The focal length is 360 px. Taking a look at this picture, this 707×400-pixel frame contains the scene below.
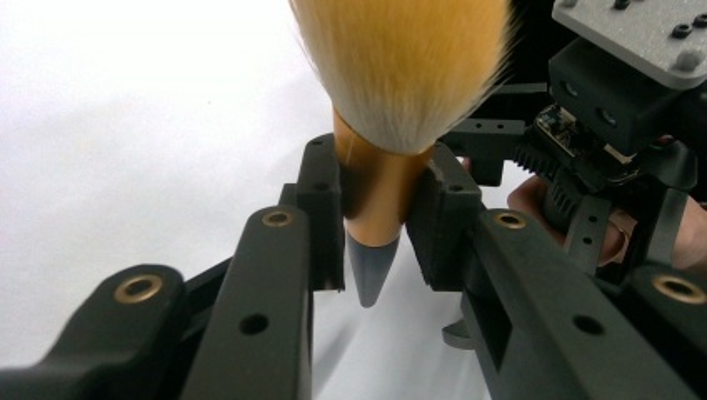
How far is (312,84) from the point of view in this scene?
0.328 m

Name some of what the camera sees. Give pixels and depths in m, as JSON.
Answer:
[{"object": "brush", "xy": [379, 179], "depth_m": 0.096}]

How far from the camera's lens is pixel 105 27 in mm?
245

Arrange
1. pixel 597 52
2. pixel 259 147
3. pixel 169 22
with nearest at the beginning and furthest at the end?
pixel 597 52, pixel 259 147, pixel 169 22

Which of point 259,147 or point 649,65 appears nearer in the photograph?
point 649,65

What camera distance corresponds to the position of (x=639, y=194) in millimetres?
149

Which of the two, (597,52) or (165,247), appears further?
(165,247)

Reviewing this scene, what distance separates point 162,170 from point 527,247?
201 millimetres

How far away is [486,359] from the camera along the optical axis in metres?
0.076

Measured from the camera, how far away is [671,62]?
116 millimetres

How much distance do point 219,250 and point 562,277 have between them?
17.6 centimetres

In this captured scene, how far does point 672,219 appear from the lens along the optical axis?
0.138 metres

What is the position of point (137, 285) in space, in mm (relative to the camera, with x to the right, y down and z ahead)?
(-38, 15, 64)

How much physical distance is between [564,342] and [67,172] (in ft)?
0.724

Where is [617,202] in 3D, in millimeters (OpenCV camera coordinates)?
(111, 1, 150)

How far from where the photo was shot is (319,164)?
9.9 centimetres

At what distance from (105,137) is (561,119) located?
0.238 m

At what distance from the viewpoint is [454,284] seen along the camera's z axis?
0.095m
